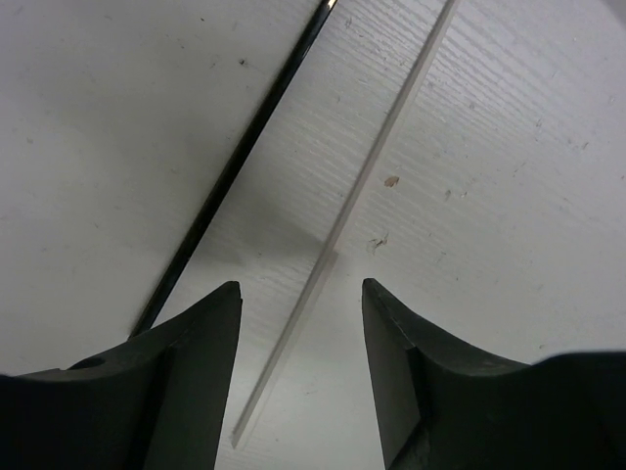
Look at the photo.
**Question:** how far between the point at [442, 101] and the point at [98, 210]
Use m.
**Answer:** It comes to 0.139 m.

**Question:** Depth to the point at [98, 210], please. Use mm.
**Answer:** Looks like 151 mm.

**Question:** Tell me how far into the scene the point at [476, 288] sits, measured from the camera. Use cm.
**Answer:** I'd say 18.1 cm.

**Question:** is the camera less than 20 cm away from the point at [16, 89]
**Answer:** yes

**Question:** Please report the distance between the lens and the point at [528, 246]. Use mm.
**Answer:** Looks like 174 mm.

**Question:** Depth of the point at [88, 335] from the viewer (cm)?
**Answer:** That's 17.5 cm.

